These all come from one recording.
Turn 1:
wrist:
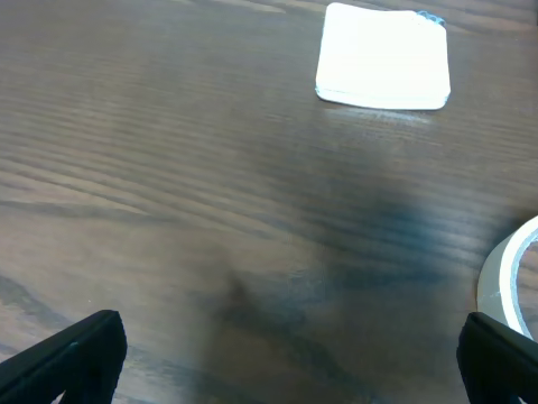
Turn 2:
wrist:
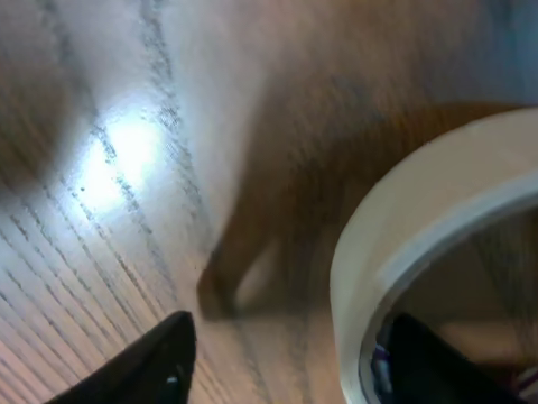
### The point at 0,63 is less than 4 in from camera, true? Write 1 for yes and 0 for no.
1

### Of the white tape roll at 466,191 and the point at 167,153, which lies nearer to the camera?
white tape roll at 466,191

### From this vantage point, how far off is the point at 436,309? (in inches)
3.8

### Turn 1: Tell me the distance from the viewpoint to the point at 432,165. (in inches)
7.9

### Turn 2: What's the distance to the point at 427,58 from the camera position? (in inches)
2.7

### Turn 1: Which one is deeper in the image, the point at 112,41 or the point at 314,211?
point at 112,41

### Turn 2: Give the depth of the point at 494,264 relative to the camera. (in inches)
3.5

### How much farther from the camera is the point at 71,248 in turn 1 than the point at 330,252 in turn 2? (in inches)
4.3

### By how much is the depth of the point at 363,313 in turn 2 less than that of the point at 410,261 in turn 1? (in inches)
4.4

